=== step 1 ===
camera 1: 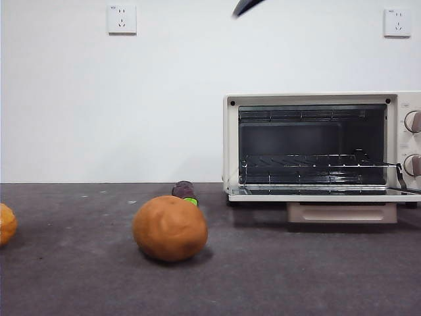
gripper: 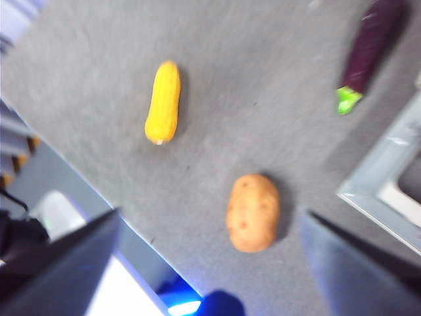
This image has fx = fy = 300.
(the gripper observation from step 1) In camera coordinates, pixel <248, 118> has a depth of 0.428 m.
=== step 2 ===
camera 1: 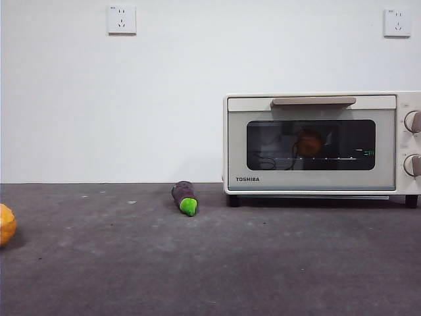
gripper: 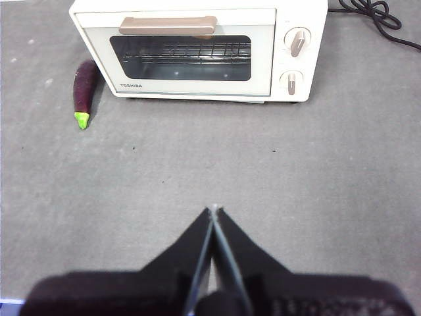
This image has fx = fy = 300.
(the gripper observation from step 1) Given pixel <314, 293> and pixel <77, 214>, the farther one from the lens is pixel <77, 214>.
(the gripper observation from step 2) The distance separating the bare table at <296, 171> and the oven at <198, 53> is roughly 0.246 m.
